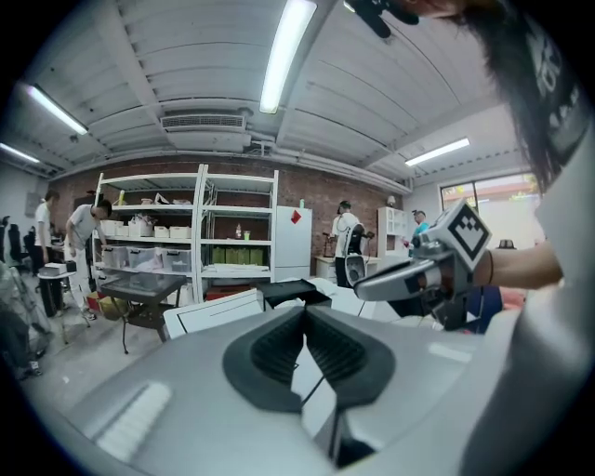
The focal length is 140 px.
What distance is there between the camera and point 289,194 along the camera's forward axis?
2.644 meters

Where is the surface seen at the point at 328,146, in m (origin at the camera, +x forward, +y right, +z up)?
(2.512, 0.558, 1.862)

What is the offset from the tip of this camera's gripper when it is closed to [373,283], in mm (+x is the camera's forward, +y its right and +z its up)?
(58, 87, -6)

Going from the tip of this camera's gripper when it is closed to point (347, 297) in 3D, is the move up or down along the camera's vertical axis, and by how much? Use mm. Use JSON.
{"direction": "down", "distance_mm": 254}

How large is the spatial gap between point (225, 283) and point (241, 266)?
0.626 metres

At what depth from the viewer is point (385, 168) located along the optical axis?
10.149 feet

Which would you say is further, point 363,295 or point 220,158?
point 220,158

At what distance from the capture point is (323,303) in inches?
19.78

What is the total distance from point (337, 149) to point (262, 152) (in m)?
1.528

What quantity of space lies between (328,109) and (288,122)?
0.617 meters

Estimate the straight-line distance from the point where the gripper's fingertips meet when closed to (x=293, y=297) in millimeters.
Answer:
511

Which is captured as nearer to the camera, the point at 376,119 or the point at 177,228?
the point at 177,228

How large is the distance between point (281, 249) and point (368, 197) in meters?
2.722

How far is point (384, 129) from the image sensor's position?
71.60 inches

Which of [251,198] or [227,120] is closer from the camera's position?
[227,120]

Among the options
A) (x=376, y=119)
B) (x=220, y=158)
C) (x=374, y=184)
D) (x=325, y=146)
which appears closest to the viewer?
(x=376, y=119)

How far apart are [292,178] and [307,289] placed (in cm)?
250.0

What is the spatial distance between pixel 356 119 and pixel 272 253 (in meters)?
2.412

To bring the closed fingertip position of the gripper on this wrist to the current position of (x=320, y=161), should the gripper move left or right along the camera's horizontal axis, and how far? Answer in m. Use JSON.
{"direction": "right", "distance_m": 0.353}

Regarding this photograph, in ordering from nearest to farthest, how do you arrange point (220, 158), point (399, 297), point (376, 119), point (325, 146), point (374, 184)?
point (399, 297)
point (376, 119)
point (220, 158)
point (325, 146)
point (374, 184)

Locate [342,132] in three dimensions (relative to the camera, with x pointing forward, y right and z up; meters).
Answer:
(2.077, 0.733, 1.872)

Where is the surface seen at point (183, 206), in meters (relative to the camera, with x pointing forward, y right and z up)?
(1.461, -1.497, 0.402)

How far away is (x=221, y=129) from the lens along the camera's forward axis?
1.639 meters

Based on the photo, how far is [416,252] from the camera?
181 millimetres

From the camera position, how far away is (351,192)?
3.132m

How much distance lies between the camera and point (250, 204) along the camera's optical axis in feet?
7.833

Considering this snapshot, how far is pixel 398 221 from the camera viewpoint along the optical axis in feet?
10.976
